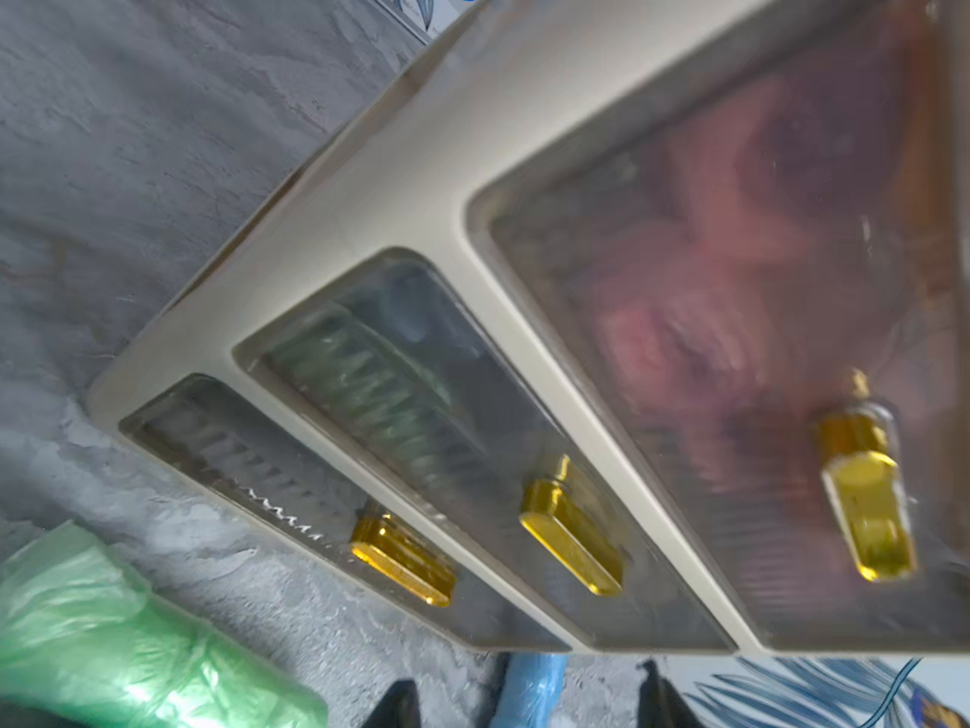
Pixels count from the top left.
Question: From the camera's view, which way should the gripper move to get away from the green roll at pixel x=64, y=636: right or left?
Answer: right

Question: If the gripper and the green roll at pixel x=64, y=636 were listed in the camera's left-to-right order, would the green roll at pixel x=64, y=636 come last?
Answer: no

